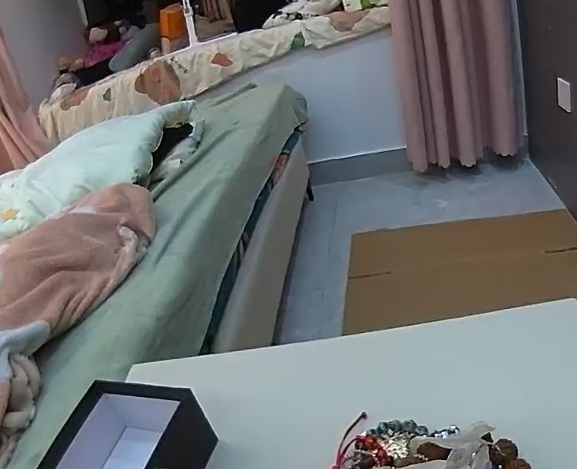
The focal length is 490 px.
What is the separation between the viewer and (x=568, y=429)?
276 millimetres

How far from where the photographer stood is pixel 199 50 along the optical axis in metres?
1.79

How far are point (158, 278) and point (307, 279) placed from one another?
0.76 metres

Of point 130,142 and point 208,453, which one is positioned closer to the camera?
point 208,453

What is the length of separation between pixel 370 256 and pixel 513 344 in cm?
104.3

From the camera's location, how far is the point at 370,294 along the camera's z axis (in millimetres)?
1240

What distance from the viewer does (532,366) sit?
0.34 meters

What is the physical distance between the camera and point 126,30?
2.55 metres

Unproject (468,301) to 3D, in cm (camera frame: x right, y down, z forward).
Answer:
(42.4, 15.2, 110.5)

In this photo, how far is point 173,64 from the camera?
1811mm

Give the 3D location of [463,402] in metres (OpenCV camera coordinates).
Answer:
(0.128, 0.122, 0.330)

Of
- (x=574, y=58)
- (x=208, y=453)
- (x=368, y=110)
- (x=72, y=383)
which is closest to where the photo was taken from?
(x=208, y=453)

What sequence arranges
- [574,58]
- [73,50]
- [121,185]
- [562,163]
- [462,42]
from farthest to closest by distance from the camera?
[73,50] > [462,42] > [562,163] > [574,58] > [121,185]

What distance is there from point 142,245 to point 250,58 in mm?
1215

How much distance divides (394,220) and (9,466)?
52.28 inches

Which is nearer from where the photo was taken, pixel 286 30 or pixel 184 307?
pixel 184 307

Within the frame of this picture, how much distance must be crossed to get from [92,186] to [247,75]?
101.4 cm

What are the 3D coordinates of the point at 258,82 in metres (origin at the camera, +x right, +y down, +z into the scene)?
(-0.126, -0.573, 1.798)

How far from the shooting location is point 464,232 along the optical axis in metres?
1.38

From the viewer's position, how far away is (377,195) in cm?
174.6

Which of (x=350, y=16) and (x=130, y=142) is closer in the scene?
(x=130, y=142)

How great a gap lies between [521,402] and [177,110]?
109.1 cm

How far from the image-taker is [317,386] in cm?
39.2
